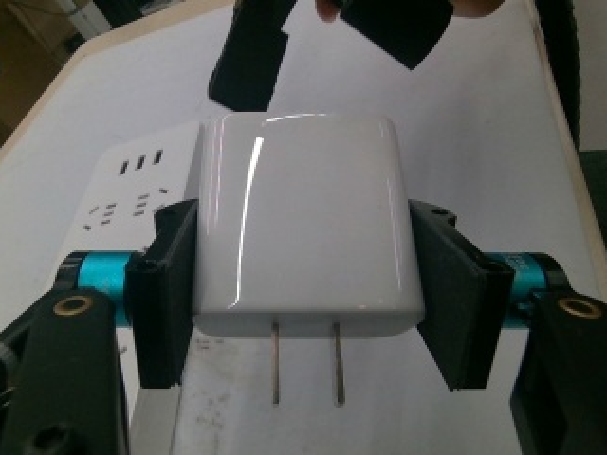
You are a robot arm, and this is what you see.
Q1. Let's figure out how wide the small white charger block @ (306, 260) is.
(1) 0.106 metres
(2) 0.049 metres
A1. 2

Q2. How far does the camera sit from the small white charger block @ (306, 260)?
(1) 0.009 metres
(2) 0.090 metres
(3) 0.019 metres
(4) 0.041 metres
A2. 2

